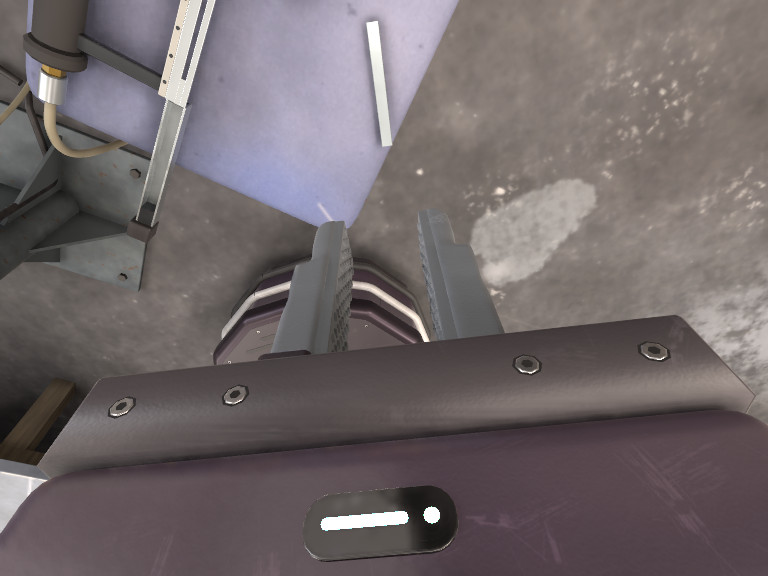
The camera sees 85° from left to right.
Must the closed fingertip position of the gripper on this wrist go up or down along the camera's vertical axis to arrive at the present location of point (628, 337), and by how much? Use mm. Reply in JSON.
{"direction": "down", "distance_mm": 28}

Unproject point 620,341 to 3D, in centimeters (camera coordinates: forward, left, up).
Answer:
(7.2, -4.1, -0.9)

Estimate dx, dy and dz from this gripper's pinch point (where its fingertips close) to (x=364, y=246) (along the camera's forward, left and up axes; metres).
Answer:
(0.891, 0.049, 0.085)

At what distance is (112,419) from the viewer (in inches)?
2.86

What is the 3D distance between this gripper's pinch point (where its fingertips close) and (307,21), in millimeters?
323

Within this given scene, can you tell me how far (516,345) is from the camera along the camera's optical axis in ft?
0.245

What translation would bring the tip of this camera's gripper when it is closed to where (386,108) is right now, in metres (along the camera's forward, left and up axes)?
(0.259, -0.002, 0.161)

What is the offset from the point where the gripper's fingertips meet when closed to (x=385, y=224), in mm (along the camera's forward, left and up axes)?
(856, -4, 135)

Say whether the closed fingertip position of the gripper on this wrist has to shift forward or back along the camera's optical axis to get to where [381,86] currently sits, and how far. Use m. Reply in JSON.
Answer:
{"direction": "forward", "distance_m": 0.247}

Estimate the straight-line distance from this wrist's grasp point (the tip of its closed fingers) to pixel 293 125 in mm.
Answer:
327

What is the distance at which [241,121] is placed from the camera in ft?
1.426

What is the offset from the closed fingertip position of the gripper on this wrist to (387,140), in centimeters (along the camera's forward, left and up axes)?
(27.8, -0.4, 13.5)

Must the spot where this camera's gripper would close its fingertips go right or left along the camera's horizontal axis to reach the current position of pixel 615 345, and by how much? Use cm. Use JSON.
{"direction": "right", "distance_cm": 3.9}

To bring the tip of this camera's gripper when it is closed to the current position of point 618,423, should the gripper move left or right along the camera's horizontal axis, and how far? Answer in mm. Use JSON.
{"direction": "right", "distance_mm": 33}

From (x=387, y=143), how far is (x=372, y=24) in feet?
0.352

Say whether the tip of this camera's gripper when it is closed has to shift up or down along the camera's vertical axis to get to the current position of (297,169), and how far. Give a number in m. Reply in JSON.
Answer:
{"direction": "up", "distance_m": 0.112}

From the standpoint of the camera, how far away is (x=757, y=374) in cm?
136.0

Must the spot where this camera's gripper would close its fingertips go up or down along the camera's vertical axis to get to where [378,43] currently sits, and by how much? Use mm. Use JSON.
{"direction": "up", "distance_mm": 207}
